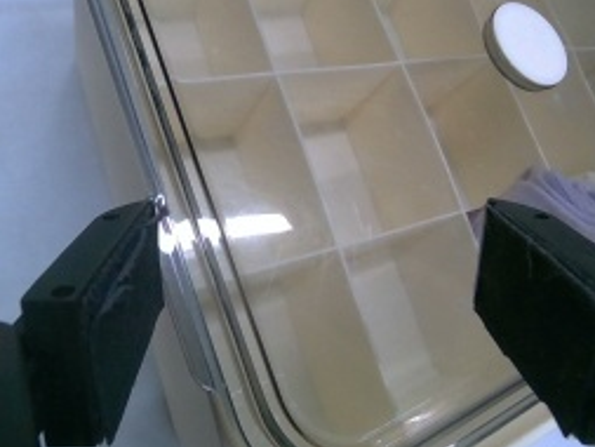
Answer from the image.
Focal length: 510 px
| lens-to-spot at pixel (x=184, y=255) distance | 3.6 in |
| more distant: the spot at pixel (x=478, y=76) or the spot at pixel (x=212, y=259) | the spot at pixel (x=478, y=76) |
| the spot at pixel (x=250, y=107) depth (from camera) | 7.4 in |
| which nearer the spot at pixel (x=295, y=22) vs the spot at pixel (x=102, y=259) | the spot at pixel (x=102, y=259) |
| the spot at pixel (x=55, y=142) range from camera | 7.2 in |
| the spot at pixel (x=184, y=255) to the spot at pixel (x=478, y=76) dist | 7.7 in |
